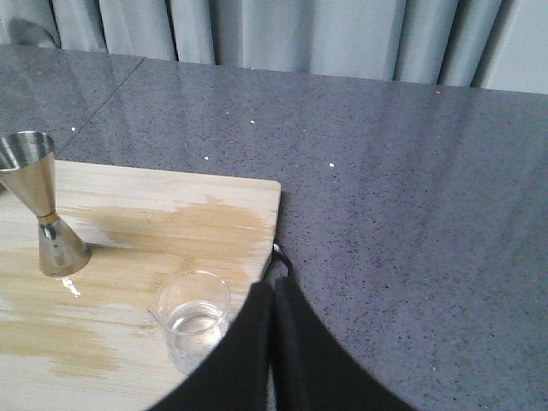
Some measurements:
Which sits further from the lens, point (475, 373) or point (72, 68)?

point (72, 68)

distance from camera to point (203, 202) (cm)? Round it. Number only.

43

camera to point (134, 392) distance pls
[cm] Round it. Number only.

28

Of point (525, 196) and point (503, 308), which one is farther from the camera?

point (525, 196)

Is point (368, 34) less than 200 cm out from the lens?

yes

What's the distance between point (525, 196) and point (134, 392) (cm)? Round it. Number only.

44

